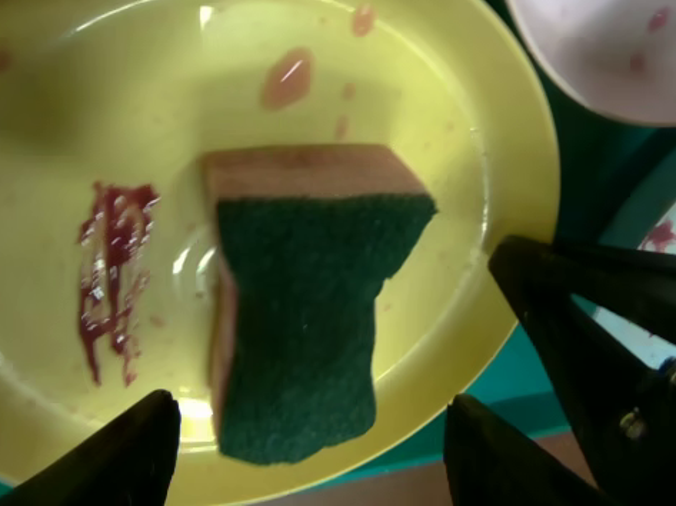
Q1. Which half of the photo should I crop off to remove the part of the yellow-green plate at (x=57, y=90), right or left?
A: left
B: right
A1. A

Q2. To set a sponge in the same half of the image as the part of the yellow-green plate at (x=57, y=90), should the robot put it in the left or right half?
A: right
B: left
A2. B

